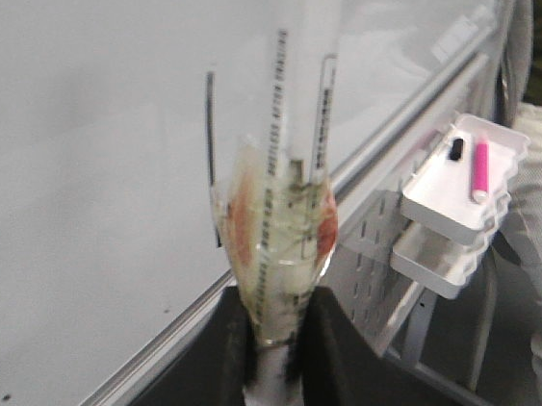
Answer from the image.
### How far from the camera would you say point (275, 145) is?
Looks like 0.094 m.

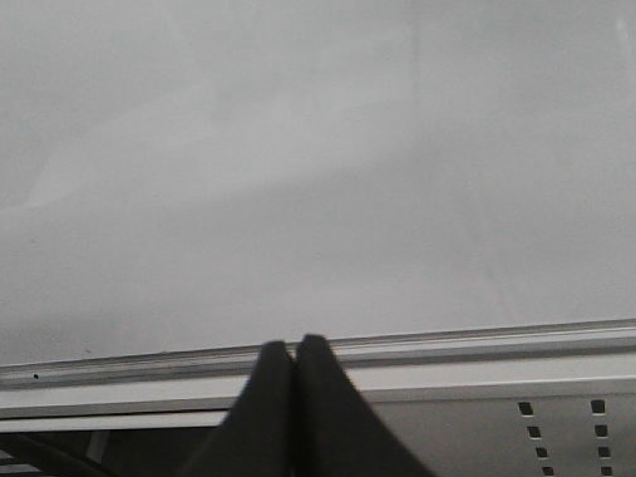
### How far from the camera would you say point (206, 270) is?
Looks like 0.278 m.

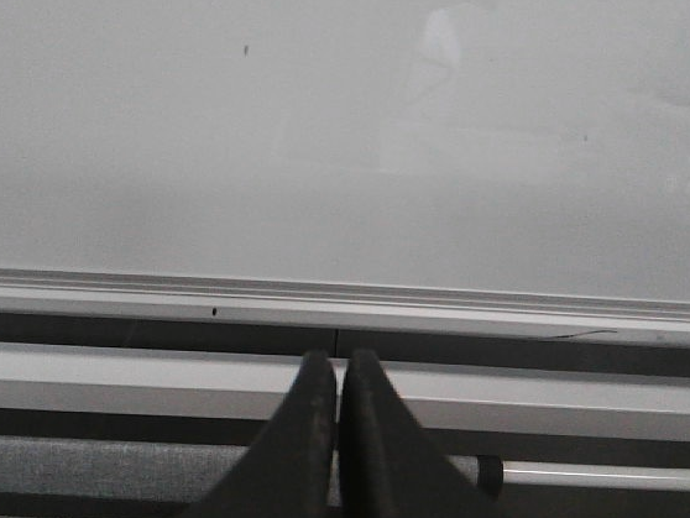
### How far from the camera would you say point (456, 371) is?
Looks like 0.291 m.

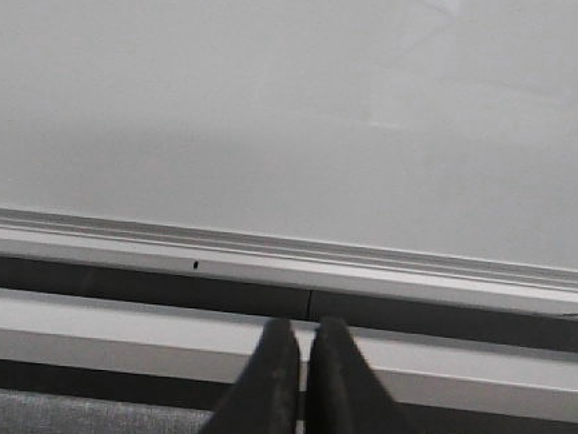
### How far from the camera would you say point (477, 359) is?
Looks like 0.291 m.

